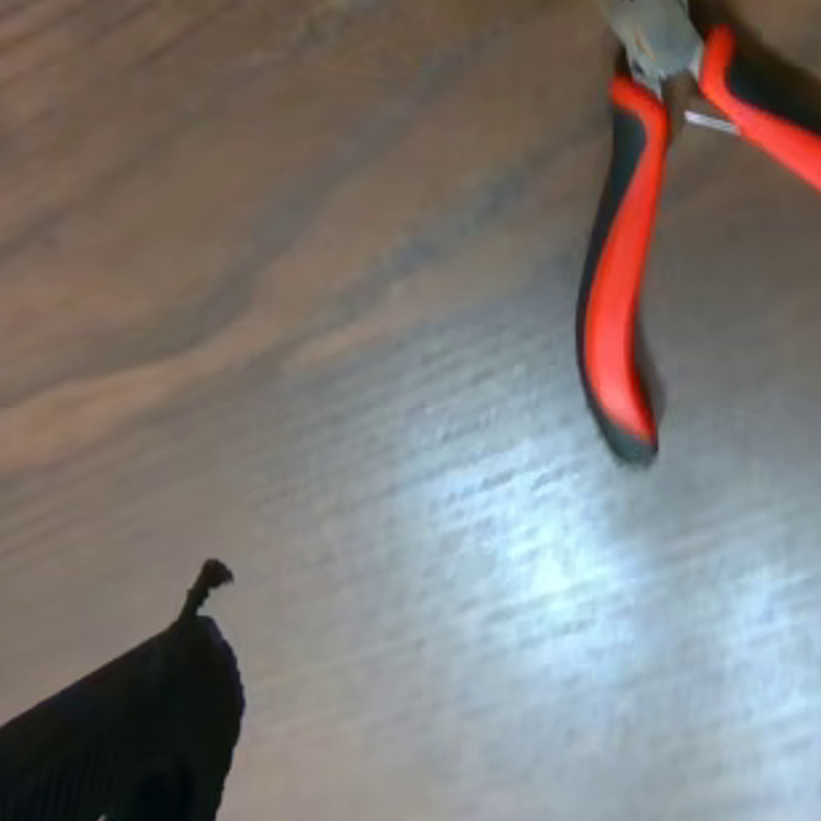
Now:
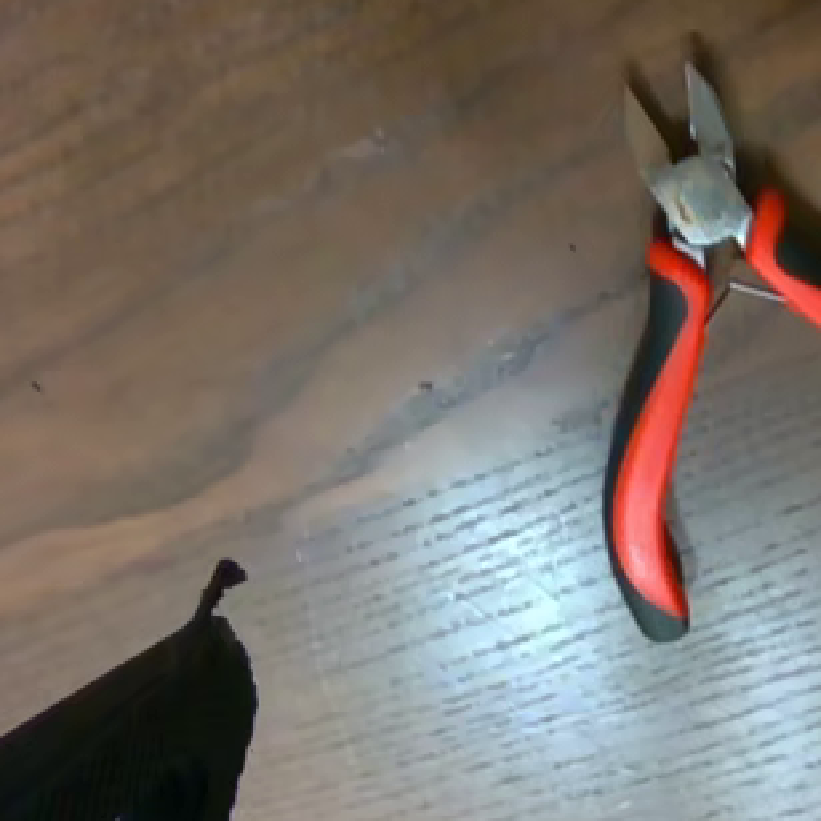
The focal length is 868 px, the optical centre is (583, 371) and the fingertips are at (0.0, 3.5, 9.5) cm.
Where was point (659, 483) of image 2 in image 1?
[626, 318]
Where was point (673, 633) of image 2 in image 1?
[645, 468]
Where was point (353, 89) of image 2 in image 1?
out of view
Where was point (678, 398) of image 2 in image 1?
[640, 227]
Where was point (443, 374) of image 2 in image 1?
[427, 218]
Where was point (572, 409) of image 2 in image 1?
[546, 250]
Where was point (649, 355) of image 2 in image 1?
[613, 189]
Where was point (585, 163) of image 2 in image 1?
[550, 10]
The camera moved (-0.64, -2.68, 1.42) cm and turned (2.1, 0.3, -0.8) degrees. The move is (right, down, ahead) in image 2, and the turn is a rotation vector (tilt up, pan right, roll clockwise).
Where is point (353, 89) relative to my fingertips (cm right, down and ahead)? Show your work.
Same point in image 1: out of view, so can't triangulate
Estimated depth ≈ 15.3 cm
Right of the camera = (x - centre x) · depth / focal length = (353 - 583) · 15.3 / 868 = -4.1 cm
Down from the camera = (y - centre y) · depth / focal length = (89 - 371) · 15.3 / 868 = -5.0 cm
From the fingertips = (right, down, depth) - fingertips = (-4.1, -5.0, 15.3) - (0.0, 3.5, 9.5) = (-4.1, -8.5, 5.8) cm
If I closed now, would that point be between the fingertips? no
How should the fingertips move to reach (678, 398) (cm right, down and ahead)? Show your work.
Same point in image 1: (640, 227)
Lens distortion: small
With the camera's turn undone = (640, 227) rotated by (-2.1, -0.3, 0.8) degrees = (637, 260)
Disparity in y = 260 - 398 = -138 px
Pixels from centre = 260 - 371 = -111 px
Depth = (focal length · move down - pixels from centre · move ahead) / disparity = (868 · (-2.68) - (-111) · 1.42) / (-138) = (-2326.24 - (-157.62)) / (-138) = -2168.62 / (-138) = 15.7 cm
Right of the camera = (x - centre x) · depth / focal length = (678 - 583) · 15.7 / 868 = 1.7 cm
Down from the camera = (y - centre y) · depth / focal length = (398 - 371) · 15.7 / 868 = 0.5 cm
From the fingertips = (right, down, depth) - fingertips = (1.7, 0.5, 15.7) - (0.0, 3.5, 9.5) = (1.7, -3.0, 6.2) cm
If I closed now, would that point be between the fingertips? no
